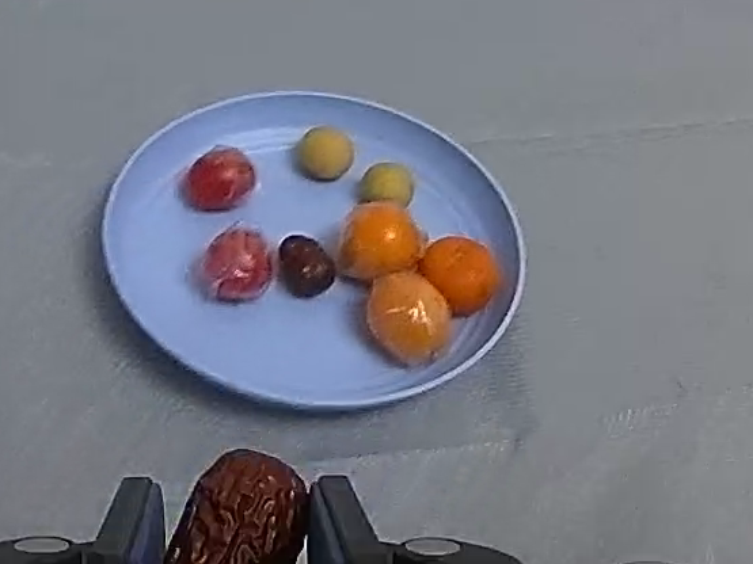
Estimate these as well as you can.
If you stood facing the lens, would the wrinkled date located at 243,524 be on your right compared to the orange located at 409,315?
yes

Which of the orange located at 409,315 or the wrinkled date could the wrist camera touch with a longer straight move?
the orange

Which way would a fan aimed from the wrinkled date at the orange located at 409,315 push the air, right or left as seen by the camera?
right

